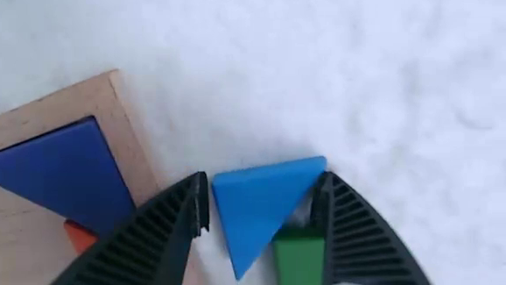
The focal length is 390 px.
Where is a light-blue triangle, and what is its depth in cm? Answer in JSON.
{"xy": [254, 203], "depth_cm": 11.9}
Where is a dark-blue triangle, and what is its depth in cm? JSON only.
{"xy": [56, 170], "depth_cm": 12.0}
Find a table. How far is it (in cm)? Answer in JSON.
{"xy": [340, 25], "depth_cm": 10.6}
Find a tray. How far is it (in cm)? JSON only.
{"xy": [128, 120], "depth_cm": 11.7}
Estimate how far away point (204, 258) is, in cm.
13.2
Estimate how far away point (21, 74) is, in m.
0.122
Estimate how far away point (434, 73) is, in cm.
10.6
